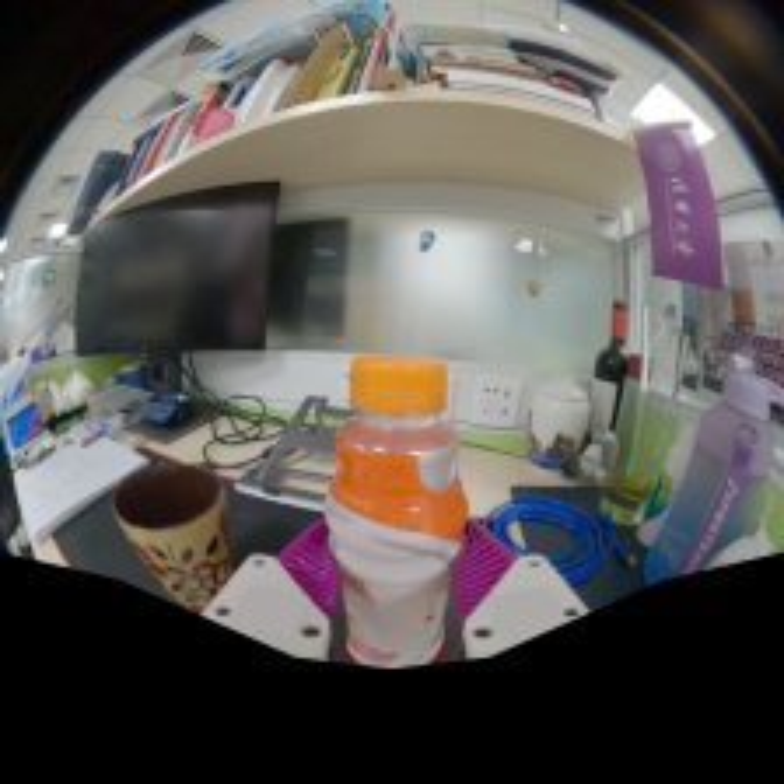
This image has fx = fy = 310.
> If the camera moved only as far as the brown patterned cup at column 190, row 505 is away, would it still fall short of the orange cap at column 386, row 386?
No.
> In a pixel editor, which arrow, left or right, would you hold to drag a marker placed on the orange cap at column 386, row 386 over to the brown patterned cup?
Left.
> To slide the black monitor to the horizontal centre of the photo, which way should it move, left or right?
Right.
> Would the brown patterned cup lead if the brown patterned cup and the black monitor got reeled in toward the camera together?
Yes.
> If a visual-servo error is the orange cap at column 386, row 386's pixel position minus the brown patterned cup's, does the x part of that error point left or right?
Right.
> Scanning this image right to left, as in Arabic, would you reach the black monitor before or after the centre?
After.
